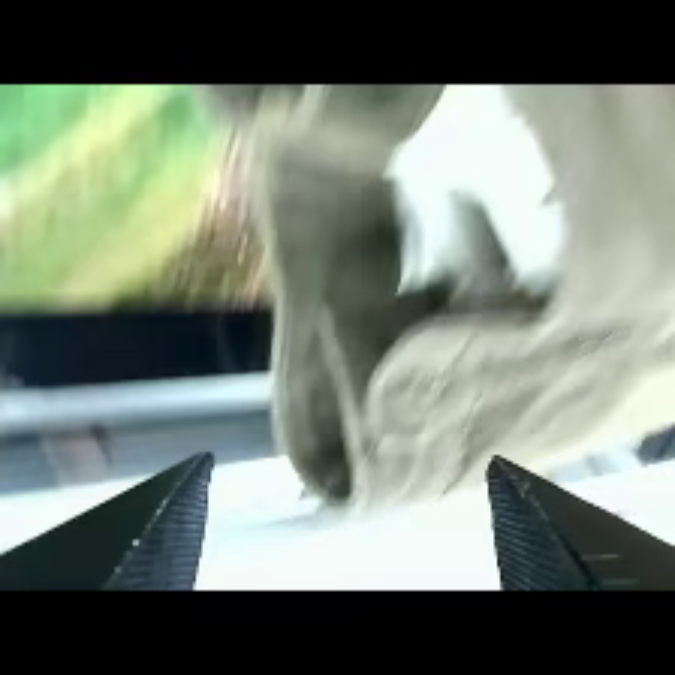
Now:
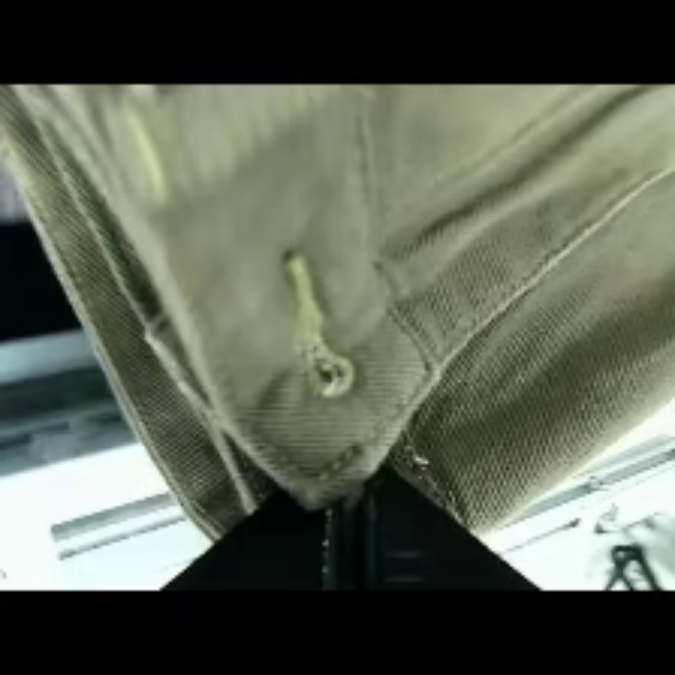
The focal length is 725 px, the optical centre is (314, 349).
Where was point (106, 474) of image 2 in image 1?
[245, 483]
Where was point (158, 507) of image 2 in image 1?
[265, 510]
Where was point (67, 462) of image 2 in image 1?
[225, 471]
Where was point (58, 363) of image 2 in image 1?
[248, 404]
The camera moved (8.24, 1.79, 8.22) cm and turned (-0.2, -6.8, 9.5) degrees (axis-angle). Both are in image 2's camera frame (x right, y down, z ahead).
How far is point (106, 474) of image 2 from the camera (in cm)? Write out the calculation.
Same point in image 1: (245, 483)
Lens distortion: small
Corrected for the turn = (245, 483) rotated by (0.2, 6.8, -9.5) degrees = (354, 482)
Parallax in x = 354 - 106 = 248 px
Pixels from centre = 354 - 314 = 40 px
Depth = (focal length * move right - pixels from centre * move ahead) / parallax = (725 * 8.24 - 40 * 8.22) / 248 = (5974 - 328.8) / 248 = 5645.2 / 248 = 22.8 cm
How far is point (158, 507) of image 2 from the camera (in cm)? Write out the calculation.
Same point in image 1: (265, 510)
Lens distortion: small
Corrected for the turn = (265, 510) rotated by (0.2, 6.8, -9.5) degrees = (378, 506)
Parallax in x = 378 - 158 = 220 px
Pixels from centre = 378 - 314 = 64 px
Depth = (focal length * move right - pixels from centre * move ahead) / parallax = (725 * 8.24 - 64 * 8.22) / 220 = (5974 - 526.08) / 220 = 5447.92 / 220 = 24.8 cm
